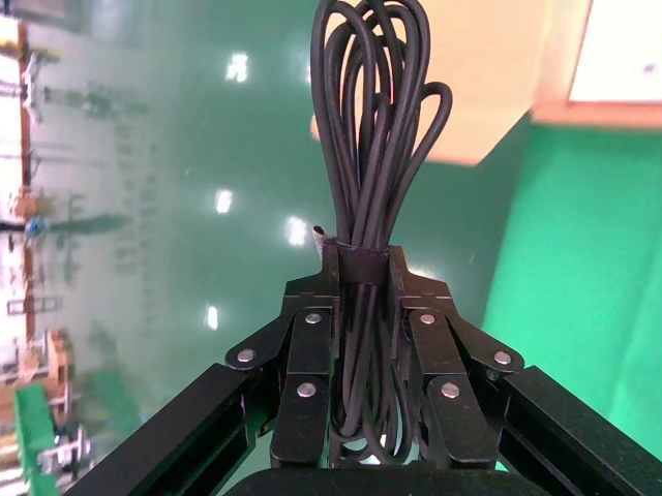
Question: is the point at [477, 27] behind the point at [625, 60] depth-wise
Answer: Yes.

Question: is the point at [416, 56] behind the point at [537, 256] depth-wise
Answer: No.

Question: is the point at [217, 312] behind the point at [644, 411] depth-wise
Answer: Yes.

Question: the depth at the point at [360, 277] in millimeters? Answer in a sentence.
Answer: I'd estimate 153 millimeters.

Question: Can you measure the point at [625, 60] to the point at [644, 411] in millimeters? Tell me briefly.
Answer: Looks like 243 millimeters.

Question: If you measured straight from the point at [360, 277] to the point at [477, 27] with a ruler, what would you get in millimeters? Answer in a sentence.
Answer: It's about 294 millimeters.

